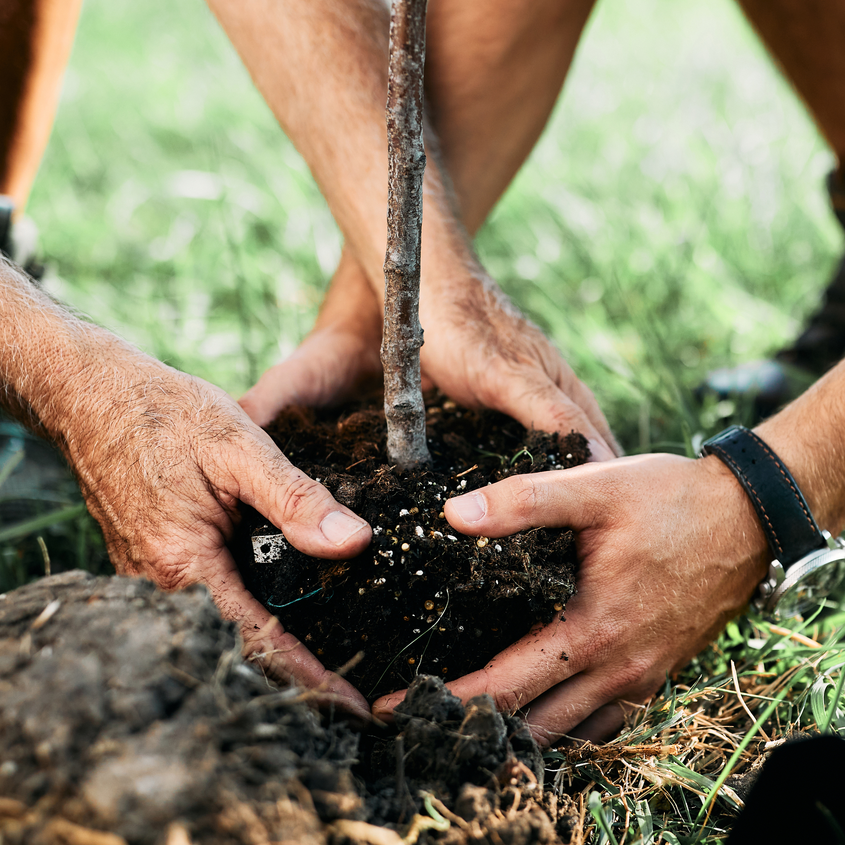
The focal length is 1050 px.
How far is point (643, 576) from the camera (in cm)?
45.1
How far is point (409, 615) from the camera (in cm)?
43.8
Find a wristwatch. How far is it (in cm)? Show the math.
Position in the image: (781, 525)
Edge pixels: (734, 426), (816, 599)
Span in the image = sqrt((816 - 734)^2 + (599 - 426)^2) = 191 px
True span: about 8.6 cm
Depth = focal length * true span / span in the image = 1050 * 8.6 / 191 = 47.3 cm
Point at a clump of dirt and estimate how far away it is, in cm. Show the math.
Position in the image: (414, 547)
Edge pixels: (244, 579), (569, 532)
Span in the image = sqrt((569 - 244)^2 + (579 - 532)^2) = 328 px
True span: about 13.8 cm
Depth = focal length * true span / span in the image = 1050 * 13.8 / 328 = 44.2 cm
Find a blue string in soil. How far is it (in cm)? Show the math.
Position in the image: (298, 599)
Edge pixels: (266, 606), (332, 593)
Span in the image = sqrt((332 - 266)^2 + (606 - 593)^2) = 67 px
True span: about 2.8 cm
Depth = focal length * true span / span in the image = 1050 * 2.8 / 67 = 43.9 cm
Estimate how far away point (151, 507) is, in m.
0.440
